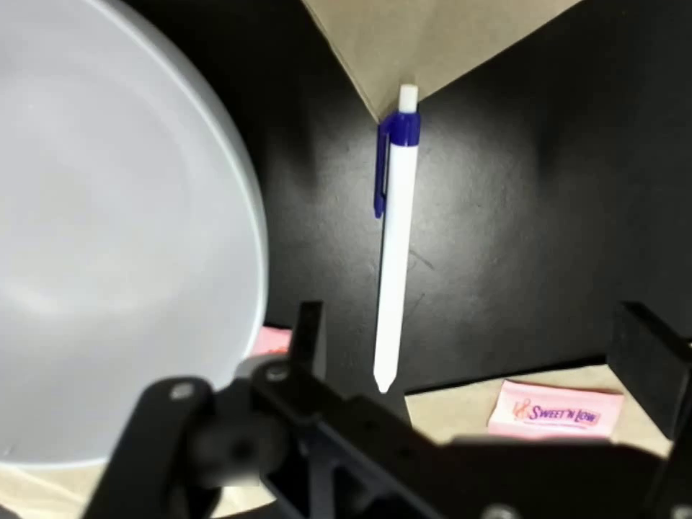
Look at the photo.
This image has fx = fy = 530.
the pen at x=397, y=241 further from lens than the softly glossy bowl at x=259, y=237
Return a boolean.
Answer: True
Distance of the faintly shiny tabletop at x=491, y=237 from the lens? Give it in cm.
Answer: Around 22.0 cm
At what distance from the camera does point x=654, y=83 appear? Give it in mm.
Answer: Around 187 mm
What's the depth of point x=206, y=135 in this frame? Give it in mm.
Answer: Around 146 mm
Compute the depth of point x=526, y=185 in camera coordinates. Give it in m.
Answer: Around 0.208 m
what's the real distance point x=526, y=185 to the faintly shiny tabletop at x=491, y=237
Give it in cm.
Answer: Around 2.6 cm
